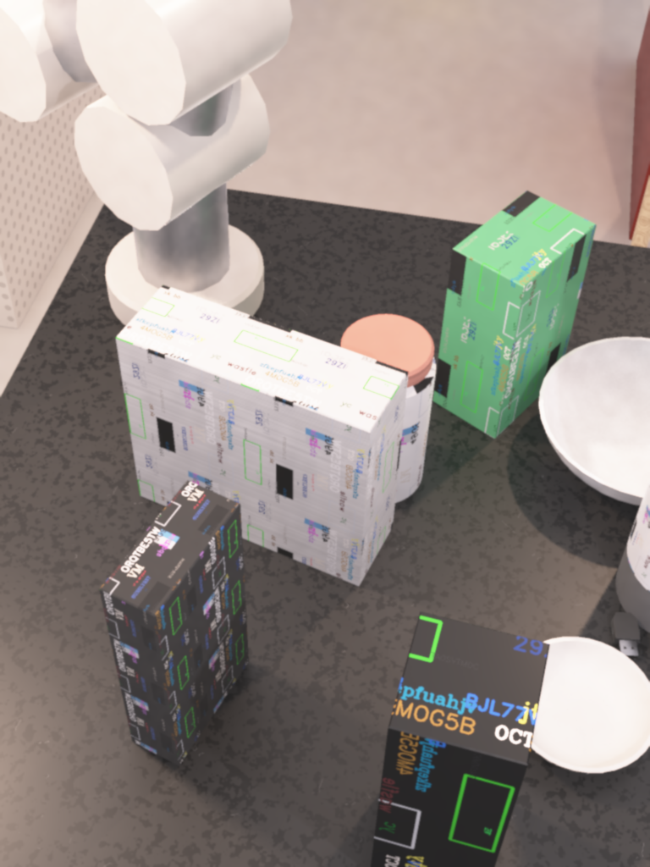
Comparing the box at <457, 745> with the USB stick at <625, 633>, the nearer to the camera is the box.
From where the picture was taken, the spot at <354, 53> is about 2826 mm away.
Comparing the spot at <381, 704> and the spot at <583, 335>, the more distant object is the spot at <583, 335>.
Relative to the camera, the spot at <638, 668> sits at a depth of 782 mm.
